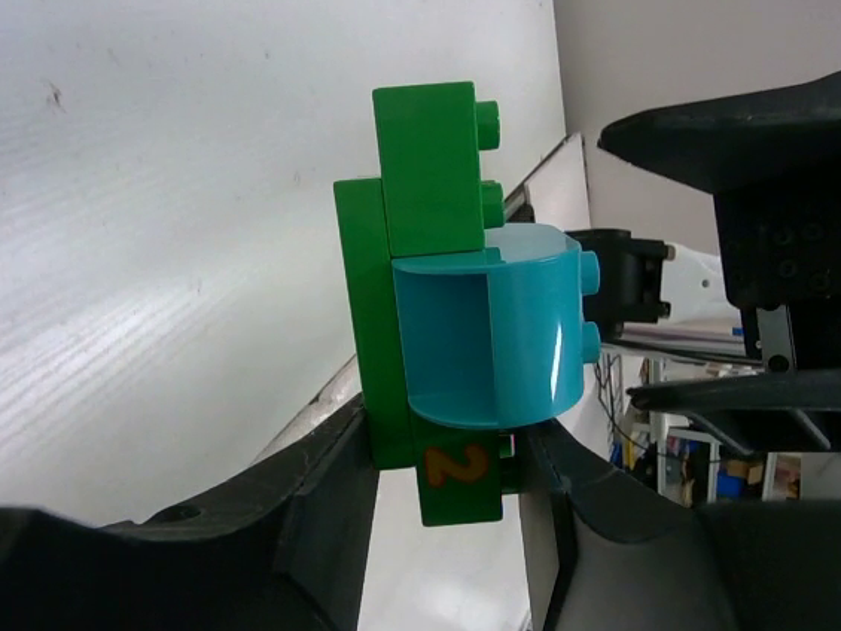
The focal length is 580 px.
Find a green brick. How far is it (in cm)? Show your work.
Position in the image: (362, 222)
Opposite edges: (356, 180), (393, 468)
Apparent size = sqrt((393 - 356)^2 + (468 - 180)^2) = 290 px
True size: about 6.2 cm
Depth = focal length * true size / apparent size = 580 * 6.2 / 290 = 12.4 cm
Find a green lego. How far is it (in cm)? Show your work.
Position in the image: (435, 128)
Opposite edges: (433, 85), (449, 252)
Apparent size = sqrt((449 - 433)^2 + (252 - 85)^2) = 168 px
True size: about 3.1 cm
Depth = focal length * true size / apparent size = 580 * 3.1 / 168 = 10.7 cm
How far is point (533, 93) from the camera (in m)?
0.595
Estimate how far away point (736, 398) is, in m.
0.127
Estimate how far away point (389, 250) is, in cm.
11.5
